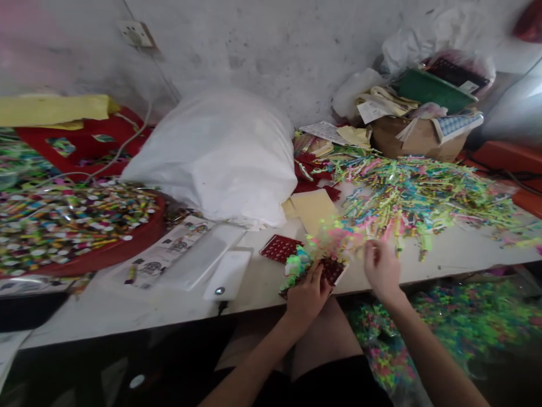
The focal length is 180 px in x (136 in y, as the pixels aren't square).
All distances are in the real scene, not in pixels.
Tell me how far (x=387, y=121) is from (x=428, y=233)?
68.6 cm

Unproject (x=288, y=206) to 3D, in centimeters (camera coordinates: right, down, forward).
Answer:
(7.6, 1.4, 71.3)

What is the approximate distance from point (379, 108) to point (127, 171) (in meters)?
0.953

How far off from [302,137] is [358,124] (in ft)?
1.171

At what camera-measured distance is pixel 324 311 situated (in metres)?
0.429

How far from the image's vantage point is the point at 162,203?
2.041 feet

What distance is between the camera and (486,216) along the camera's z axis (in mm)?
477

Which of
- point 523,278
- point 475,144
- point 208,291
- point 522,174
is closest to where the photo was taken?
point 208,291

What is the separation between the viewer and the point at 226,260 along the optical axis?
522 mm

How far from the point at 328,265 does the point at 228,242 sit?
12.22 inches

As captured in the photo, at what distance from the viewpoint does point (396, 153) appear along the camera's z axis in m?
0.749

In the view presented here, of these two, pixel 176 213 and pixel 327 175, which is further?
pixel 327 175

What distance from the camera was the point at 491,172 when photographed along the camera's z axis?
0.721 m

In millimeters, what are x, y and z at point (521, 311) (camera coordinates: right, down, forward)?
(1090, 648, 502)

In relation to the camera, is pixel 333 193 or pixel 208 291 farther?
pixel 333 193

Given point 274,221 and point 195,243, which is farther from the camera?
point 195,243

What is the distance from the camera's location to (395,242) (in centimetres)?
49.3

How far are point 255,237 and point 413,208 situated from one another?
58.7 cm

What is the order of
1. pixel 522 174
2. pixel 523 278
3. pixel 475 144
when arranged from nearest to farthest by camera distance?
pixel 523 278 → pixel 522 174 → pixel 475 144

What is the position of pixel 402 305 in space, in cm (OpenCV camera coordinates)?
(21.8, 23.0, 24.9)

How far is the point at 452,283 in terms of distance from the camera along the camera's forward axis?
0.648 metres

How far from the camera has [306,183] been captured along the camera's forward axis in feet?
2.589

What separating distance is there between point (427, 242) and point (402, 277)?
201 mm
